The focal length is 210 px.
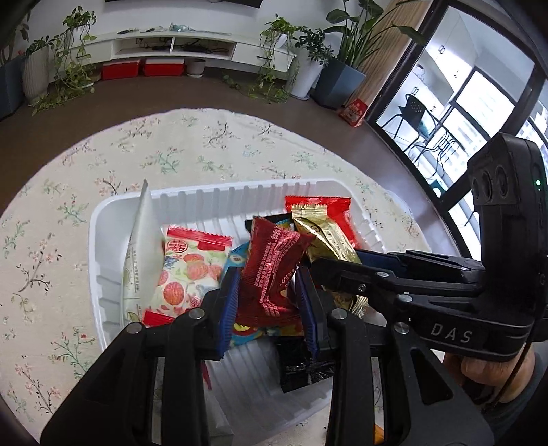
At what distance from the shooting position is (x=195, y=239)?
0.138 metres

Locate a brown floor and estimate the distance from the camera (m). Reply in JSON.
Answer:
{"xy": [212, 93], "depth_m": 1.328}

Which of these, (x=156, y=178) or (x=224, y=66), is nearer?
(x=156, y=178)

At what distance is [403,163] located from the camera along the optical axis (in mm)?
1995

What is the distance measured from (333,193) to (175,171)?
7.02 inches

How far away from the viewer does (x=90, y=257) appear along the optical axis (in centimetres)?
10.4

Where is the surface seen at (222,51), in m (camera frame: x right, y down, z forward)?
(-0.389, -1.426, 1.344)

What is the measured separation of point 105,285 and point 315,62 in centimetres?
209.3

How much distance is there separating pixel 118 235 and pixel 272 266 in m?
0.124

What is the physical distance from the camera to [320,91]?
185.9 centimetres

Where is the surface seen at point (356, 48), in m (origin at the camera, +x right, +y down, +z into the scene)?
(0.853, -1.652, 1.403)

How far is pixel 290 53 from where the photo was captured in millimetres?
1404

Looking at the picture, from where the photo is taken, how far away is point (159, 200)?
6.09 inches

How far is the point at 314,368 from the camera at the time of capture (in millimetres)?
120

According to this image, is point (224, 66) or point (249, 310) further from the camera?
point (224, 66)

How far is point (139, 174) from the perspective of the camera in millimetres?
187

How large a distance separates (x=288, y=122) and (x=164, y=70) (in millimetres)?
1135

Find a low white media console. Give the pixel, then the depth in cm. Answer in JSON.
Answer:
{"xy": [192, 45], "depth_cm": 123.4}

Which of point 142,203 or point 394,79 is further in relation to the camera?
point 394,79
